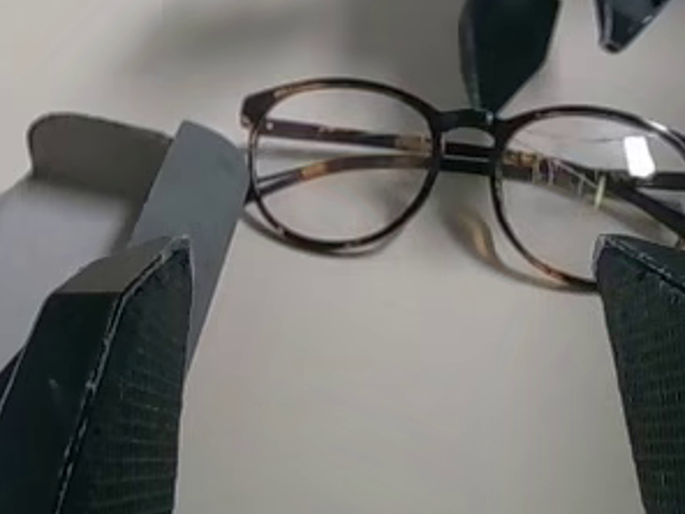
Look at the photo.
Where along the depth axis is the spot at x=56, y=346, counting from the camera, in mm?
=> 74 millimeters
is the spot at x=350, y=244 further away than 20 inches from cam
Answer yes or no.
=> no
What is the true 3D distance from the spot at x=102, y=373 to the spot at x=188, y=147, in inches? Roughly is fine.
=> 6 inches
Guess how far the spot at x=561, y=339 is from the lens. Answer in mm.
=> 215 millimeters
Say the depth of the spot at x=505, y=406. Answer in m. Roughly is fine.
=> 0.20 meters
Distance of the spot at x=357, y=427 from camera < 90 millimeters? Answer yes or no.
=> no
